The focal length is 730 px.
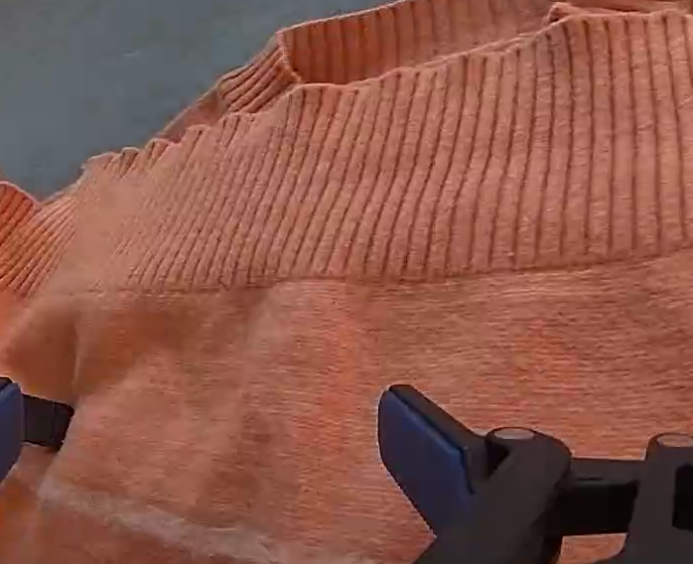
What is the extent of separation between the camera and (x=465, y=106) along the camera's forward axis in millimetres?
230

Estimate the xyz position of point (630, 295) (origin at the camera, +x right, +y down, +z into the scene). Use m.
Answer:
(0.068, 0.004, 0.168)

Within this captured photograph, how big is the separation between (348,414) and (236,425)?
3.7cm

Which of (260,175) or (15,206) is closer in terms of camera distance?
(260,175)

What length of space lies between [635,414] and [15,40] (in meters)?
0.542

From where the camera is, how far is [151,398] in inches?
9.48

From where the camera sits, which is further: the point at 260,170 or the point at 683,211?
the point at 260,170

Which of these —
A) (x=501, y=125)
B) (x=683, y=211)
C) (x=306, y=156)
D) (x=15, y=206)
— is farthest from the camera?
(x=15, y=206)

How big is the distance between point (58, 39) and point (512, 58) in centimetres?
36.8

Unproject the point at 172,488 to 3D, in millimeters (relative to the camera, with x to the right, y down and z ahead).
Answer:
(-51, 63, 214)

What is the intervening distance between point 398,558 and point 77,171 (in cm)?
28.6

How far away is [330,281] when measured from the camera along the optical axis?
217 mm

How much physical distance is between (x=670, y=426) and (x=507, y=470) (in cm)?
7.8

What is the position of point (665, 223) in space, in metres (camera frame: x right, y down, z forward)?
(0.079, -0.013, 0.170)

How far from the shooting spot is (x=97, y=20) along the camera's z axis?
45.0cm

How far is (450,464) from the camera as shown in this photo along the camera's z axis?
0.344 feet

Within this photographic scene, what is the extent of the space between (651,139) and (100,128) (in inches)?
11.63

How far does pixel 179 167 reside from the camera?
0.304 m

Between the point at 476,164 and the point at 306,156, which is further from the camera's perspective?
the point at 306,156

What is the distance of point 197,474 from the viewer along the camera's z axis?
0.211 m

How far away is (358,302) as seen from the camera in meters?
0.210

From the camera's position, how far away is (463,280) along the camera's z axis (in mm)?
196

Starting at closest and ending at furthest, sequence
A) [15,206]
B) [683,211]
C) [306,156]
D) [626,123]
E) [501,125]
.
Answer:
[683,211], [626,123], [501,125], [306,156], [15,206]
